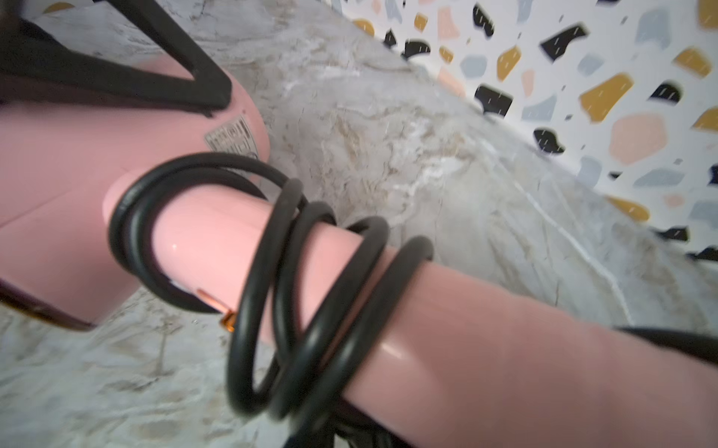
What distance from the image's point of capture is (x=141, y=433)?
155 mm

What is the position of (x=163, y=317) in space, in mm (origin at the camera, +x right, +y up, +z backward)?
(-140, -65, -185)

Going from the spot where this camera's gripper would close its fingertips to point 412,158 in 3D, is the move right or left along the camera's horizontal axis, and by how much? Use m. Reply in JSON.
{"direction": "right", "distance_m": 0.070}

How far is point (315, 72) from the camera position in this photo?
34.6 centimetres

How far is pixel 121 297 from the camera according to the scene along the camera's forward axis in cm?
9.4

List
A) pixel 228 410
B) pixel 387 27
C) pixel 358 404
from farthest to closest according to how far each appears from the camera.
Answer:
1. pixel 387 27
2. pixel 228 410
3. pixel 358 404

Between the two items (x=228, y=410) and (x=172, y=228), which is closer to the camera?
(x=172, y=228)

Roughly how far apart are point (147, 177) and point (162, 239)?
1.8cm

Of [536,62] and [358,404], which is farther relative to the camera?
[536,62]

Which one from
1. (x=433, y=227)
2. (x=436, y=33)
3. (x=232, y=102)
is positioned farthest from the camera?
(x=436, y=33)

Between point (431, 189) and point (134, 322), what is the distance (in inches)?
11.32

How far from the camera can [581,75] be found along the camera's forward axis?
0.31 m

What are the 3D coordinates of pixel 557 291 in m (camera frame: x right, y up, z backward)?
(0.208, -0.066, -0.257)

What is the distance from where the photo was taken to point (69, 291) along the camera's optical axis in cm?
8.0

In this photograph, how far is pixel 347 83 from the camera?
34.8 centimetres

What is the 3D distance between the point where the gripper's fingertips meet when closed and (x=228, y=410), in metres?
0.13

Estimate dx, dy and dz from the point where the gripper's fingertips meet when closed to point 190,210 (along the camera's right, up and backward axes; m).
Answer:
(-0.051, 0.054, 0.018)

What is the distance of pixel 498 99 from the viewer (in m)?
0.38

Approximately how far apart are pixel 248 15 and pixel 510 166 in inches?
16.97

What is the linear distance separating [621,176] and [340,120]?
382 mm

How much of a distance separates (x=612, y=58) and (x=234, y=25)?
0.48 m

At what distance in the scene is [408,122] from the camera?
33.5cm

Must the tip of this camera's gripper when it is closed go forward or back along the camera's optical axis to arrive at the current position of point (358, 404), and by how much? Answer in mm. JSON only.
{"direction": "back", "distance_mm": 34}

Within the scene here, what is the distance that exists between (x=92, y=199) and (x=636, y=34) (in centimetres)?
46.0

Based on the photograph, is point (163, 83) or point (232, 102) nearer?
point (163, 83)

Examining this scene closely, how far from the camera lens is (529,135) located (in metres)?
0.38

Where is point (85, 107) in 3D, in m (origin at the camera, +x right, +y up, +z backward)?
(-0.081, 0.032, -0.076)
